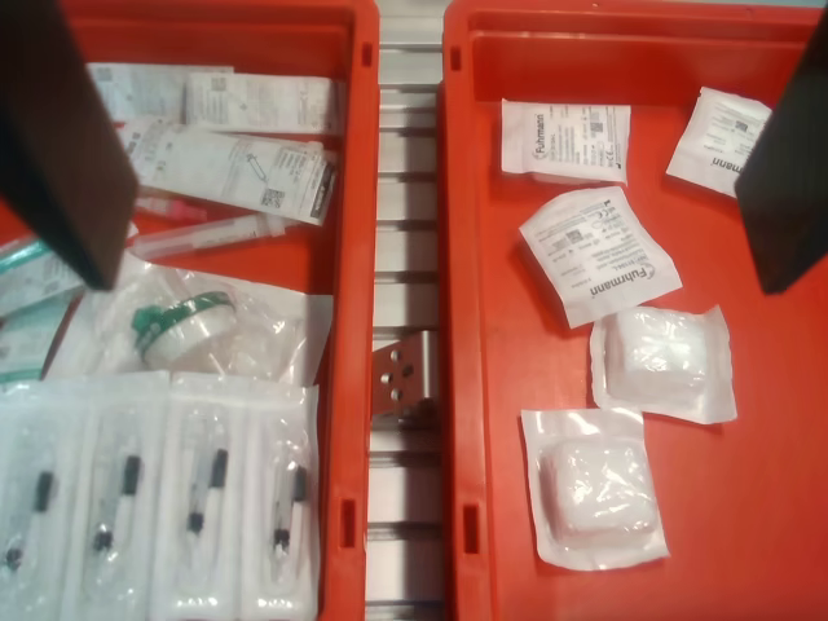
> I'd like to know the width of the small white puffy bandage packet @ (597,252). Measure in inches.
2.7 in
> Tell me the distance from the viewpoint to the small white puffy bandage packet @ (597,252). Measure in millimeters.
480 mm
